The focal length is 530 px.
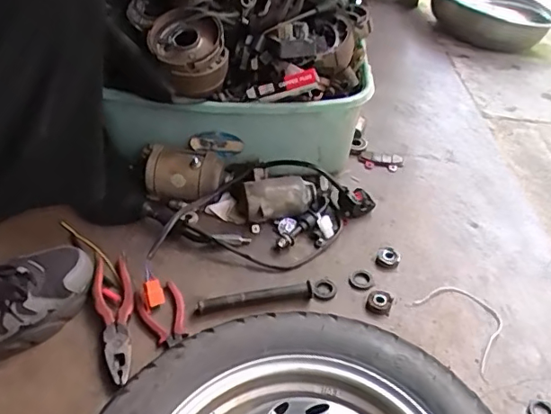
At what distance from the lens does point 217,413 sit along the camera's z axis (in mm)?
489

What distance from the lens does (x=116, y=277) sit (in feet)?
2.344

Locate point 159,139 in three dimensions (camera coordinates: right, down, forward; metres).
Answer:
(-0.174, -0.102, 0.803)

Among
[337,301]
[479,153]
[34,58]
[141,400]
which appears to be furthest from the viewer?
[479,153]

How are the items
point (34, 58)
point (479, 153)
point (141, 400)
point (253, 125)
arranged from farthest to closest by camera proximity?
point (479, 153) > point (253, 125) > point (141, 400) > point (34, 58)

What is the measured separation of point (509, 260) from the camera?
737mm

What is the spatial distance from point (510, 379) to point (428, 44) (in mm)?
906

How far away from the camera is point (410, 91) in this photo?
104.4 centimetres

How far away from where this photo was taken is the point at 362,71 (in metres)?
0.833

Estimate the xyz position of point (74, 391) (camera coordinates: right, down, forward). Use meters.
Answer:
(-0.219, 0.201, 0.585)

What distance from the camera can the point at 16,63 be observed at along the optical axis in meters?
0.364

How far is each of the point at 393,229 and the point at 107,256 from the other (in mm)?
415

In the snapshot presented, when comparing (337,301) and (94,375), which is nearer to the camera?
(94,375)

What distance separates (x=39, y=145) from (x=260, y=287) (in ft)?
1.180

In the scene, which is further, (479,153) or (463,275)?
(479,153)

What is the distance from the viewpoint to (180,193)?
0.790m

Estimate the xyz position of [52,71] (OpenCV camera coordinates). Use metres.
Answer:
(-0.156, -0.095, 0.377)

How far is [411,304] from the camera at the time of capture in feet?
2.236

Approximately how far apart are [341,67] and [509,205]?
345 mm

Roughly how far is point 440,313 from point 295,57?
397 millimetres

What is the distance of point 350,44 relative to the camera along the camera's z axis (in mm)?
783

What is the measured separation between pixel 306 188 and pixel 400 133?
31.9 cm

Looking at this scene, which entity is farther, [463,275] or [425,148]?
[425,148]
